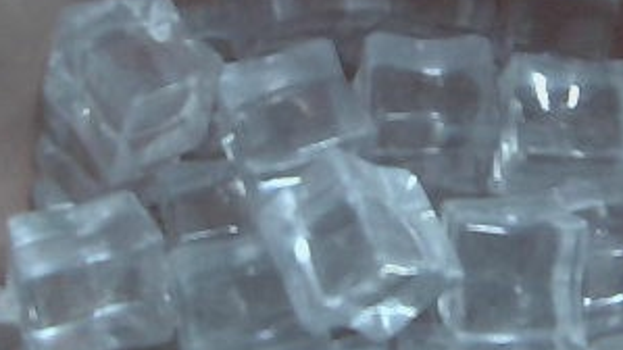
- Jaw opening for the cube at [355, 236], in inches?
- 1.1 inches.
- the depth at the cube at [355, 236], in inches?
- 6.1 inches.
